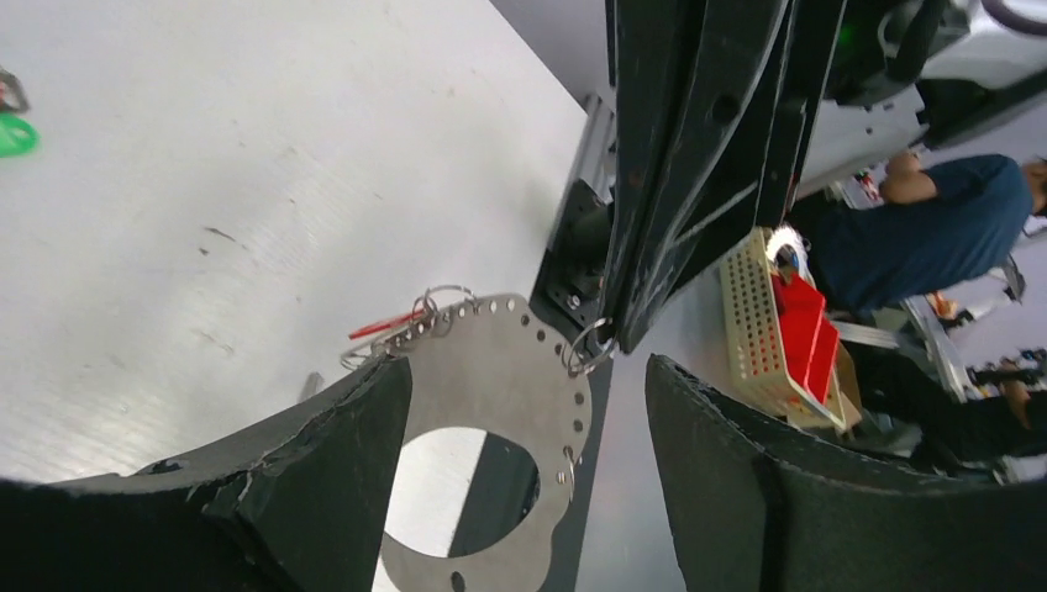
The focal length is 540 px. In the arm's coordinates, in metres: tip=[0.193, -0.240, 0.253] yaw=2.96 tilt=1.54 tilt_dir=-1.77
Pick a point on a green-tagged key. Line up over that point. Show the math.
Green-tagged key: at (20, 136)
Where the gripper would land: (442, 423)
Offset right in the picture ≈ -0.187 m
Offset up in the picture ≈ 0.154 m
Picture right, in the arm's axes = (cos(yaw), sin(yaw)) = (cos(2.96), sin(2.96)) = (-0.984, 0.181)
Picture up, in the arm's axes = (-sin(yaw), cos(yaw)) = (-0.181, -0.984)
Move = offset right · picture right + offset up · picture up = -0.187 · (-0.984, 0.181) + 0.154 · (-0.181, -0.984) = (0.156, -0.185) m
Target = tip + move = (0.193, -0.240) + (0.156, -0.185) = (0.349, -0.425) m
Distance to move = √(0.156² + (-0.185)²) = 0.242 m
Lined up before moving (within 0.02 m)? 0.242 ≥ 0.02, so no
